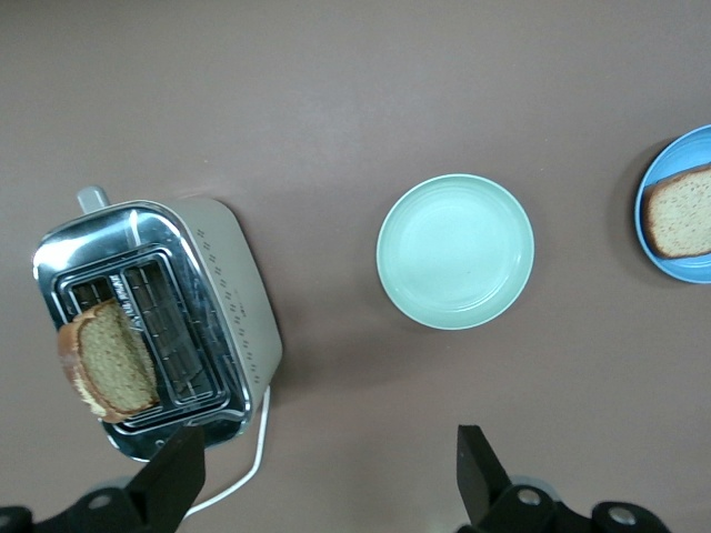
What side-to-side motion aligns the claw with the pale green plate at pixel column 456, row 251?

That's 0.135 meters to the right.

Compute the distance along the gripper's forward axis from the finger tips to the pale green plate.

0.402 meters forward.

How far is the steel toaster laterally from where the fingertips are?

From here, 0.115 meters to the left.

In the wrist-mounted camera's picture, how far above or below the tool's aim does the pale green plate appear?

The pale green plate is 0.053 meters up.

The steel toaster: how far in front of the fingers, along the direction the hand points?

0.264 meters more.

